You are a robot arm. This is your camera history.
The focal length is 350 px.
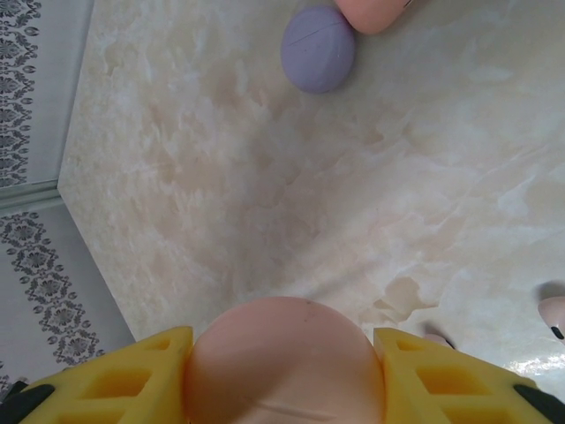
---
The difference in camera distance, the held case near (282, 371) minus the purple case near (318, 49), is -13 cm.
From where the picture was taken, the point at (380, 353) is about 8 cm away.
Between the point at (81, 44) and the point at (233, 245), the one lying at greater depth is the point at (81, 44).
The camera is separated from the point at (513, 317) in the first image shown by 19 cm.
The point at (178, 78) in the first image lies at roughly 33 cm from the camera.
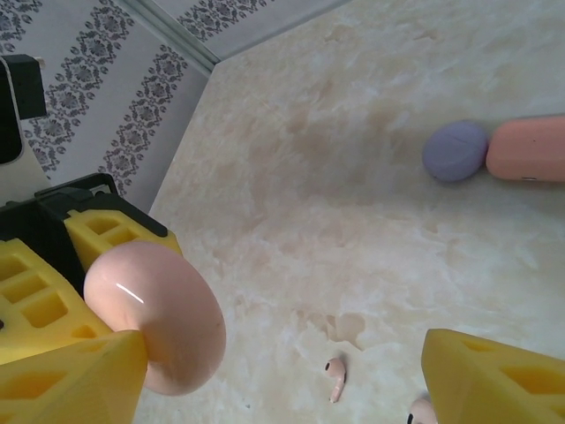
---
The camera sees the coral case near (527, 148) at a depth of 23 cm.
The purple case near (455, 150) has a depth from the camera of 27 cm.
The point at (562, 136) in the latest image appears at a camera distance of 22 cm.
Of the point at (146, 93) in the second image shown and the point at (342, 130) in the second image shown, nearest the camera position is the point at (342, 130) in the second image shown.
